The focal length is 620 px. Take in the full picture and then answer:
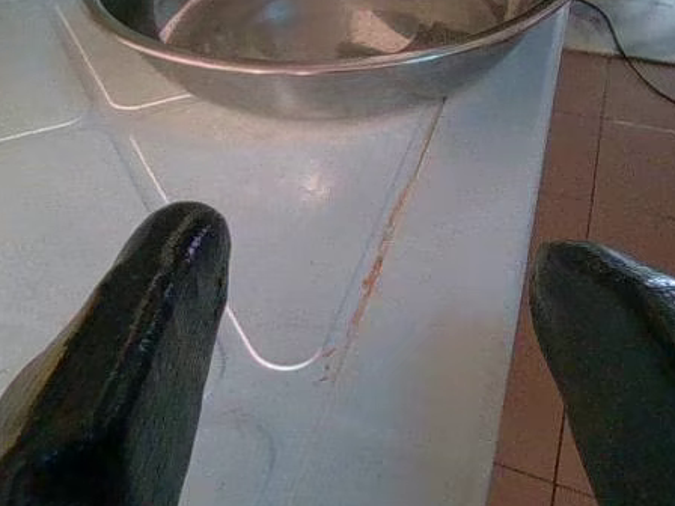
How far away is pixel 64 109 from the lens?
0.206 metres

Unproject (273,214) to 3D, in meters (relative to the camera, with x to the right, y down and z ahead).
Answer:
(-0.017, -0.011, 0.166)

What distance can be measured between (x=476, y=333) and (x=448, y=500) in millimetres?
37

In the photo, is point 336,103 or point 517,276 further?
point 336,103

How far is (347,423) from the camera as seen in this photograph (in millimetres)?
123

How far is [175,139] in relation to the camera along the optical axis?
19.1cm

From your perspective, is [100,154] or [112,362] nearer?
[112,362]

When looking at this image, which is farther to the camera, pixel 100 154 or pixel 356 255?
pixel 100 154

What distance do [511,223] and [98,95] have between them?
0.477 feet

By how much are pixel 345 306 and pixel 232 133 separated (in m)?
0.078

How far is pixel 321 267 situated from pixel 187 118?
8.0 cm

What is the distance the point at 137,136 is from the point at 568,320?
0.148 metres

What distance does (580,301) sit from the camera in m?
0.088

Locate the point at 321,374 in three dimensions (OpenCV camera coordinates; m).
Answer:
(-0.003, 0.025, 0.132)

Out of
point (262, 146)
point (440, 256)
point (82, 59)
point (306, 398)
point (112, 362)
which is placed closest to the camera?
point (112, 362)

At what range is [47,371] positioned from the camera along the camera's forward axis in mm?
65

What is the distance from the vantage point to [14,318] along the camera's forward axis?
0.147 metres

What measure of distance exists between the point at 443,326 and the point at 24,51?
19.7 cm

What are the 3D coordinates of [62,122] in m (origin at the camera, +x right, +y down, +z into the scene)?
(-0.091, -0.043, 0.201)

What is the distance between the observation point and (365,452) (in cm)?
11.9

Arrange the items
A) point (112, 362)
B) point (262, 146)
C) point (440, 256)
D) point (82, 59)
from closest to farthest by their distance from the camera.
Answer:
point (112, 362) → point (440, 256) → point (262, 146) → point (82, 59)

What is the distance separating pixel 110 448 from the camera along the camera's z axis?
0.059m

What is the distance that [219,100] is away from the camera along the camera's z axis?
18.5 centimetres
